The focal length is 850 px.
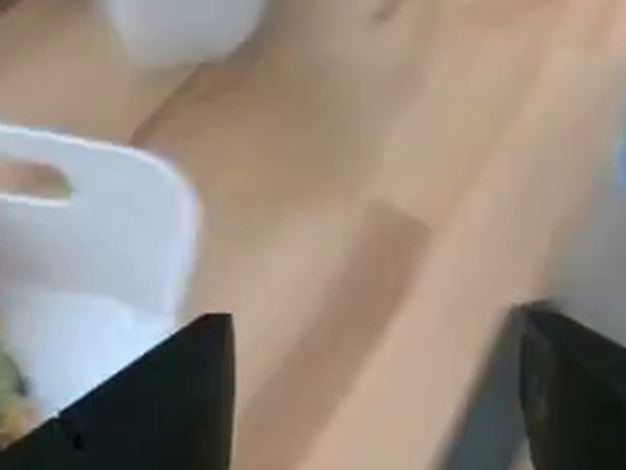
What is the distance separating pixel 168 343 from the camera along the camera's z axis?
0.313 ft

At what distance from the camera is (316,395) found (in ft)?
0.99

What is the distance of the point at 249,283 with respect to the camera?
1.058 feet

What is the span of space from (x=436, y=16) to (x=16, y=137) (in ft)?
0.82

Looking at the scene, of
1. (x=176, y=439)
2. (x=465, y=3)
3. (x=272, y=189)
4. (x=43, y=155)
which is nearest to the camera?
(x=176, y=439)

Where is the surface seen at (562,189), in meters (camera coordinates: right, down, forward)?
(0.110, -0.020, 0.374)

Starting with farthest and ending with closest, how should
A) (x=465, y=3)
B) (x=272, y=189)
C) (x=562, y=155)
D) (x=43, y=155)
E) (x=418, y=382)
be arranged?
(x=465, y=3) → (x=562, y=155) → (x=272, y=189) → (x=418, y=382) → (x=43, y=155)

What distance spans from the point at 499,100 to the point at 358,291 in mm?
132

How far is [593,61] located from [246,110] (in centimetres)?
18.3

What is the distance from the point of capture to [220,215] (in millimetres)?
337

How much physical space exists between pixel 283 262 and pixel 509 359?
9.4 cm

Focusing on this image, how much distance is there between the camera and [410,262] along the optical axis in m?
0.34

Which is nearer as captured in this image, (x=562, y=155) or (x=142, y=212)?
(x=142, y=212)

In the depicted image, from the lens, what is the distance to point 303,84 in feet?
1.26

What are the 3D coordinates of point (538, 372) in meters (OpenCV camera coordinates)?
(0.026, 0.016, 0.098)

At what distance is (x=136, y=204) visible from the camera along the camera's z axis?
0.834 ft

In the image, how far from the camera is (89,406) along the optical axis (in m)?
0.08

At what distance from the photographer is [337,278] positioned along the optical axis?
33.0 centimetres

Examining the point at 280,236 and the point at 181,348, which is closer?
the point at 181,348

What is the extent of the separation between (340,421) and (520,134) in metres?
0.17

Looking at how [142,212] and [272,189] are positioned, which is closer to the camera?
[142,212]

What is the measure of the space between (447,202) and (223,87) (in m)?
0.11

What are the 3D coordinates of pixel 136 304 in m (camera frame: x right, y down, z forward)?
(-0.062, 0.024, 0.299)
